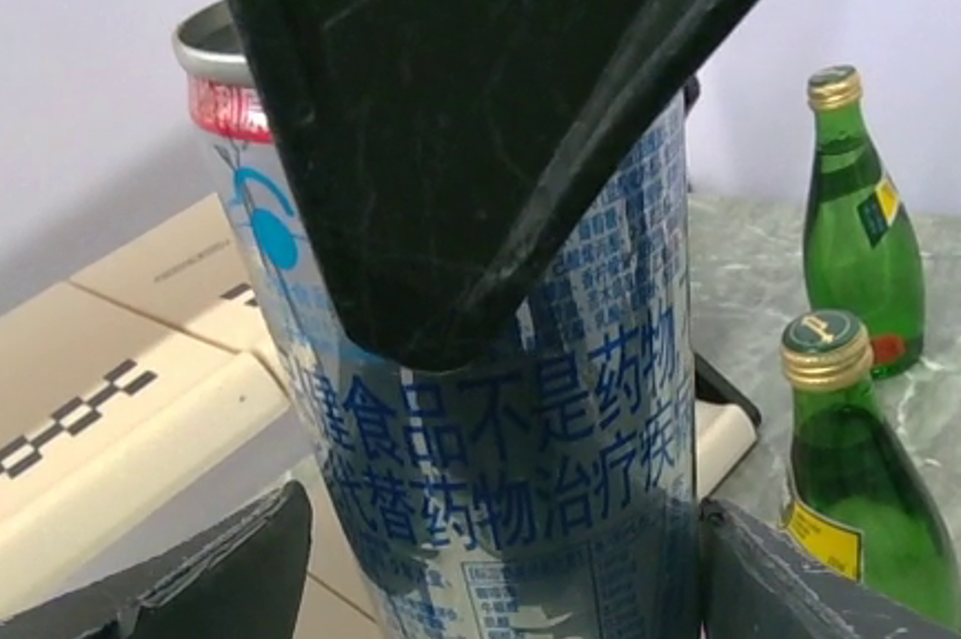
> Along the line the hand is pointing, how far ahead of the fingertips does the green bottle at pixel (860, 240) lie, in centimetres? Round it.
Around 31 cm to go.
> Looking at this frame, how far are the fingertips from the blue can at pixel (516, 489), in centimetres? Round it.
Around 5 cm to the blue can at pixel (516, 489).
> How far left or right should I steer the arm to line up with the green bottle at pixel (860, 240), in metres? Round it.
About 0.19 m right, I think.
